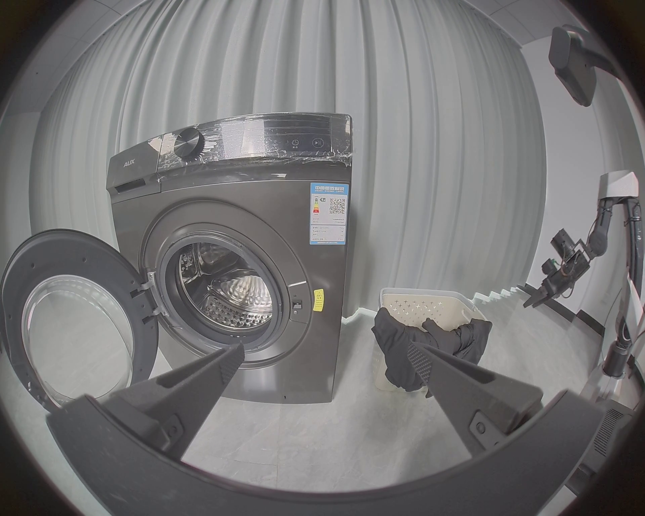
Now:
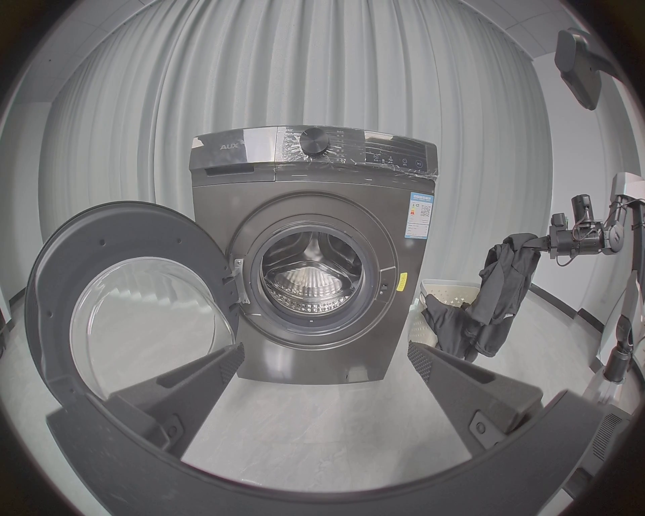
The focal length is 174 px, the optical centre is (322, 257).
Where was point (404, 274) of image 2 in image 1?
[319, 291]
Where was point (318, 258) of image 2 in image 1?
hidden
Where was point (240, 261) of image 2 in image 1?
[152, 274]
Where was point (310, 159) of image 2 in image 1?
[185, 163]
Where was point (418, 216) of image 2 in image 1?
[326, 214]
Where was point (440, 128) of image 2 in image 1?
[408, 114]
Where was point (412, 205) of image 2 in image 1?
[314, 201]
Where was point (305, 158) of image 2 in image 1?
[181, 163]
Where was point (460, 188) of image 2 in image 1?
[434, 181]
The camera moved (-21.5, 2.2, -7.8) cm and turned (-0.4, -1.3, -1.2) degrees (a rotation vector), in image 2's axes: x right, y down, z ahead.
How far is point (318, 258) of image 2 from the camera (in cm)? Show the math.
In image 1: hidden, so can't triangulate
Depth by eye ≈ 73.6 cm
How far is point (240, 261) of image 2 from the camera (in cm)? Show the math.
In image 1: (152, 274)
Lens distortion: too large to triangulate
Depth by eye ≈ 42.1 cm
